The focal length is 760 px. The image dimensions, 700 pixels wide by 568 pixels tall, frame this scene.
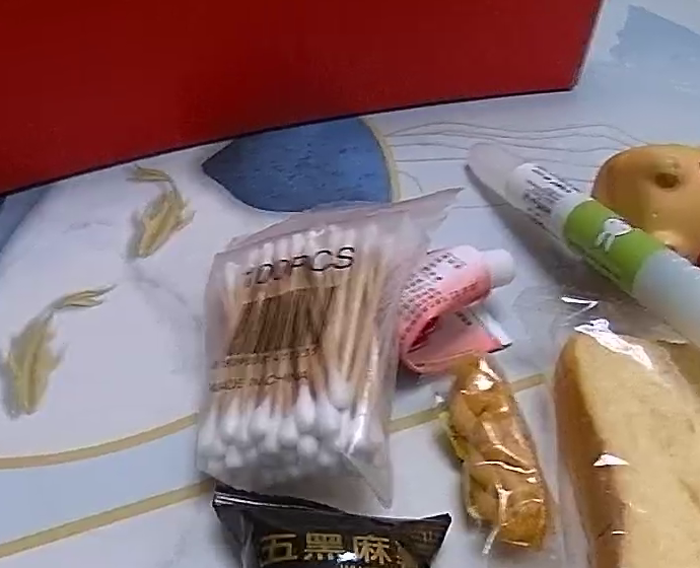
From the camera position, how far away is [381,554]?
5.60 inches

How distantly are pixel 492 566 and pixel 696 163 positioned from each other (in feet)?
0.49

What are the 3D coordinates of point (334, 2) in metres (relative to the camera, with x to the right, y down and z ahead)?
(-0.005, -0.104, 0.266)

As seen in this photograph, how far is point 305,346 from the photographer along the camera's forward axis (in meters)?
0.19

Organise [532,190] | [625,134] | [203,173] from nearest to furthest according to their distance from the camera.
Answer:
[532,190] → [203,173] → [625,134]

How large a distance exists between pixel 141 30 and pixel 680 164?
18.3 centimetres

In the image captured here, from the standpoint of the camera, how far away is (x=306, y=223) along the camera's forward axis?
227 millimetres

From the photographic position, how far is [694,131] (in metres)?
0.35

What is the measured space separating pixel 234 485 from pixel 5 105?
15.6 centimetres

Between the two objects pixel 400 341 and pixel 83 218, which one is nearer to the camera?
pixel 400 341

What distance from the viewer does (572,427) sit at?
0.20 m

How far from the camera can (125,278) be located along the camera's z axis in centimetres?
23.8

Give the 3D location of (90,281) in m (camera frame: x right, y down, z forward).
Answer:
(-0.084, -0.003, 0.237)

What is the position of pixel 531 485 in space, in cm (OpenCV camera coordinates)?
(4.5, 4.9, 18.1)

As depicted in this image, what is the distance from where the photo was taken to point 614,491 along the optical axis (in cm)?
17.4

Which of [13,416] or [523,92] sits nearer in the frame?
[13,416]

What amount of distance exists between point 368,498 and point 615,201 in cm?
12.9

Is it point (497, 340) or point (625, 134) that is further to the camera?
point (625, 134)

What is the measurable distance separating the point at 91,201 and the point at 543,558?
194 millimetres

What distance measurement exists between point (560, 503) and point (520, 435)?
0.84 inches

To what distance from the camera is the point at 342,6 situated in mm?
269

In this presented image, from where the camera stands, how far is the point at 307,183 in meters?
0.28

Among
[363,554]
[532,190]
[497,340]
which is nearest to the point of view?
[363,554]
